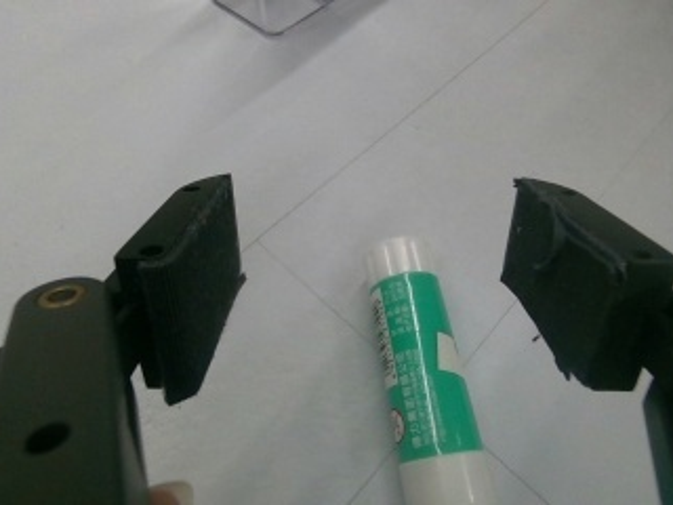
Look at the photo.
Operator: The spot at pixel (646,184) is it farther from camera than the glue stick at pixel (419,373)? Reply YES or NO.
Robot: YES
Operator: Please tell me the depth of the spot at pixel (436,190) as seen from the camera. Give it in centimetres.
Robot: Roughly 19.9 cm.
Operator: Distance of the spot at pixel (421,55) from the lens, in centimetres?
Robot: Maybe 24.3 cm.
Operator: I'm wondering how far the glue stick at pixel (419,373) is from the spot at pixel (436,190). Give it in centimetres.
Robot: It comes to 9.1 cm.
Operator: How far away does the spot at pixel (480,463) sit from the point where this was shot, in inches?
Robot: Close to 5.0 in.
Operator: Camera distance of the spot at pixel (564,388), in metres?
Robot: Somewhere near 0.157 m.
